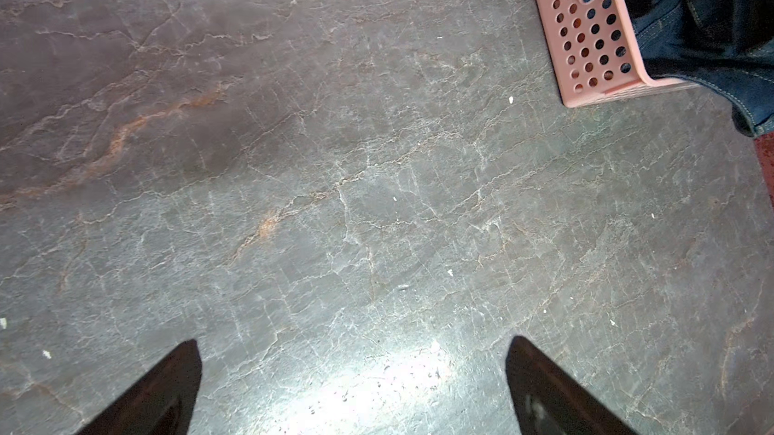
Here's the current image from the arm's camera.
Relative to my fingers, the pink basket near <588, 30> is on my right.
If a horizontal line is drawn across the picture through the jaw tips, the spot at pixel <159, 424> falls below it.
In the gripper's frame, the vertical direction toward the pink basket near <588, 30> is up.
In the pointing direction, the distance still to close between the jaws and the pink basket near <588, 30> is 0.28 m.
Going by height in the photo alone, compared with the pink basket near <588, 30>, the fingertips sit lower.
